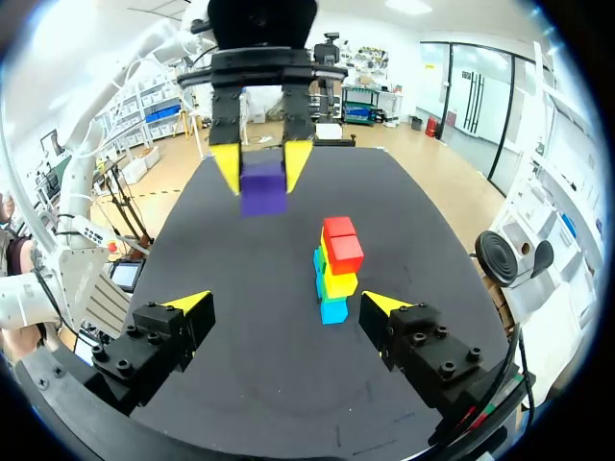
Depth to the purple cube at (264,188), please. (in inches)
5.4 in.
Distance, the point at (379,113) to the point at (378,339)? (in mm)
4774 mm.
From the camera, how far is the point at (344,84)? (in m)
3.477 m.
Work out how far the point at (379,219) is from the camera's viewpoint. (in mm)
410 mm.
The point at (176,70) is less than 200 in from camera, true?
Yes.
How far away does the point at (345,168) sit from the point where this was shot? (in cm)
57.3 cm.
